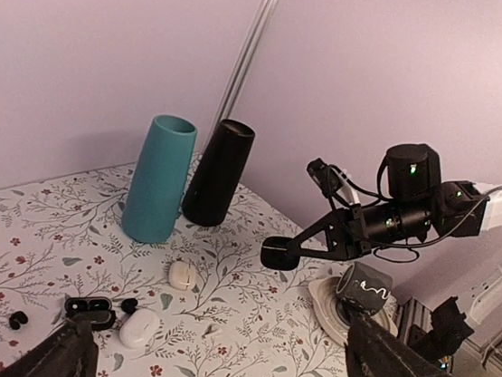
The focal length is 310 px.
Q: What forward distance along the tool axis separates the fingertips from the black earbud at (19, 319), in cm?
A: 13.8 cm
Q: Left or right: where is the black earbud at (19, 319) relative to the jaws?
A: left
